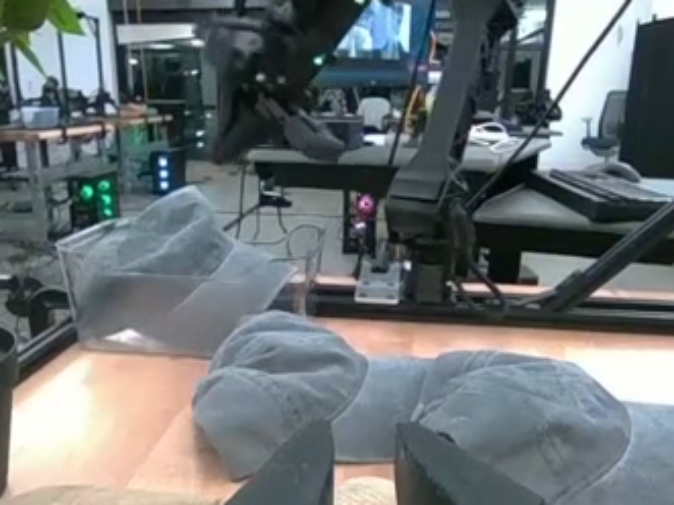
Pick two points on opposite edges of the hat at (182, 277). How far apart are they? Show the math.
True size ≈ 19.4 cm
Opposite edges: (75, 324), (251, 247)
Size in the image = √((251 - 75)² + (324 - 247)²) = 192 px
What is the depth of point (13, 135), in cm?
333.0
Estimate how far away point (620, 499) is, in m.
0.386
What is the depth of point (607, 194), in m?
0.992
